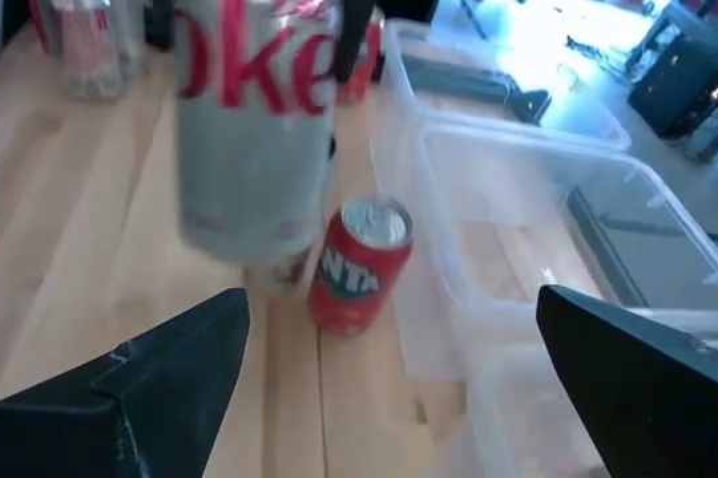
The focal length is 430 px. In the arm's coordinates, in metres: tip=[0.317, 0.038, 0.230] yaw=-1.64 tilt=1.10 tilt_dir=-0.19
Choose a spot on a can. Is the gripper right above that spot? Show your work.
Can: pixel (367, 247)
Going straight down, the gripper lands: below the picture
Gap right in the picture: about 0.023 m
Gap up in the picture: about 0.133 m
Picture right, in the arm's axes = (cos(yaw), sin(yaw)) = (cos(-1.64), sin(-1.64)) = (-0.069, -0.998)
Picture up, in the arm's axes = (-sin(yaw), cos(yaw)) = (0.998, -0.069)
Move = gap right * picture right + gap up * picture up = 0.023 * (-0.069, -0.998) + 0.133 * (0.998, -0.069) = (0.131, -0.032) m
Goal = tip + move = (0.317, 0.038) + (0.131, -0.032) = (0.448, 0.006) m
Distance to move = sqrt(0.131^2 + (-0.032)^2) = 0.135 m
Lined up (within 0.02 m)? 0.135 >= 0.02, so no
